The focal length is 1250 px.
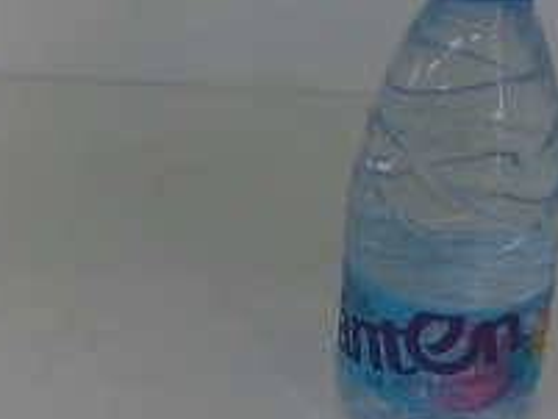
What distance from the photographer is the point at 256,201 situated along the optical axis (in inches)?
21.76

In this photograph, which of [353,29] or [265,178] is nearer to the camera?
[265,178]

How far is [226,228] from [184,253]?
0.027 meters

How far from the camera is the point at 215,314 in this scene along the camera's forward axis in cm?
47.4

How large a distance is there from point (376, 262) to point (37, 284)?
0.165 metres

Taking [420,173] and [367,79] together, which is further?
[367,79]

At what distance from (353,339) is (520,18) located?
11.1 cm

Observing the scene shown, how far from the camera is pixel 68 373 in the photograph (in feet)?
1.432

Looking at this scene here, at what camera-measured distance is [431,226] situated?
1.176 feet

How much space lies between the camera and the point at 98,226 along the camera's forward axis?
1.723 ft

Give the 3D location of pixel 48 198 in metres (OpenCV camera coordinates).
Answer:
(-0.100, -0.005, 0.543)

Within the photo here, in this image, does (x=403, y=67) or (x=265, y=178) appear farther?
(x=265, y=178)

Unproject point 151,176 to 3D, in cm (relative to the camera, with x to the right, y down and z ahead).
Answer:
(-5.8, -1.5, 56.7)

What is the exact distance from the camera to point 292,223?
0.538 meters

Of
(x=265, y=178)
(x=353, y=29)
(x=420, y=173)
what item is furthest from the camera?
(x=353, y=29)

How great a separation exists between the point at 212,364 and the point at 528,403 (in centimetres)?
11.2

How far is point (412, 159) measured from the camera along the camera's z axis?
35.6 cm

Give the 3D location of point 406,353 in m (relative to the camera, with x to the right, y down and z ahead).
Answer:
(0.038, 0.043, 0.375)

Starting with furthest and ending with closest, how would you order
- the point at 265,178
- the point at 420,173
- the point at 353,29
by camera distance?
the point at 353,29 → the point at 265,178 → the point at 420,173

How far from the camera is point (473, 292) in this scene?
363 mm

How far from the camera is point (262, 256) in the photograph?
512mm

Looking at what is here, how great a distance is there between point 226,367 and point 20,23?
0.882 ft

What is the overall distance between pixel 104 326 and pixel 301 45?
0.231 meters
